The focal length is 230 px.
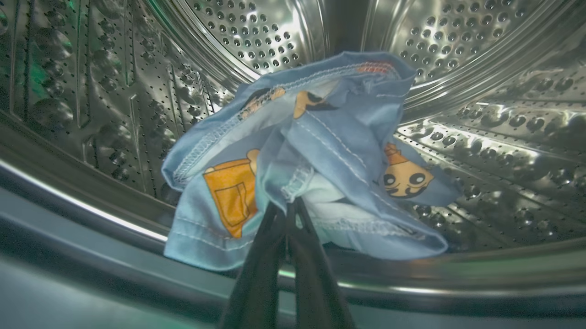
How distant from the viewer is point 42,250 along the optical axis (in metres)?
0.097

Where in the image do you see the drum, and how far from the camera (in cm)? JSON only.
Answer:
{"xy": [481, 136], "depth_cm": 22.0}

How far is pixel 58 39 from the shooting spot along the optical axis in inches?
6.77

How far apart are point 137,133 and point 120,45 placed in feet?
0.301

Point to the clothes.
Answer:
(339, 150)

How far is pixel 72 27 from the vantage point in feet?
0.596

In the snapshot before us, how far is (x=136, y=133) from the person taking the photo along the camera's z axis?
21.4 cm

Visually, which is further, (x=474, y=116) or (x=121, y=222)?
(x=474, y=116)

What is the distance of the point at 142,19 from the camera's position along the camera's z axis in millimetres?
239

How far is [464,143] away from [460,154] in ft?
0.045

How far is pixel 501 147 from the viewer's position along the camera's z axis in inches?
7.94

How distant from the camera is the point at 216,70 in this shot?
301 millimetres

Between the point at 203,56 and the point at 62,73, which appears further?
the point at 203,56

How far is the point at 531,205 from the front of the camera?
16.4 centimetres

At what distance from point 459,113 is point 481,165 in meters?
0.069

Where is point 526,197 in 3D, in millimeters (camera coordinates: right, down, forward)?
(187, 30, 169)

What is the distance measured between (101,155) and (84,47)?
0.326ft

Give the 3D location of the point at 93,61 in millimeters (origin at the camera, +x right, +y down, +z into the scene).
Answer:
(-179, -88, 196)
